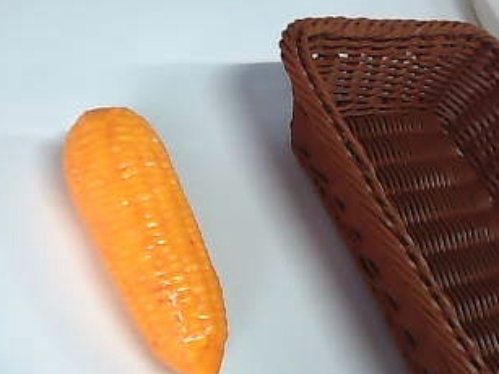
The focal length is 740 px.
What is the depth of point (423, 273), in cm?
32.2
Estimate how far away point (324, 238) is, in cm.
42.8
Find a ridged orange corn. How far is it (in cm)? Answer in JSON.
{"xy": [135, 208], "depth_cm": 31.4}
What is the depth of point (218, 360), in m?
0.316
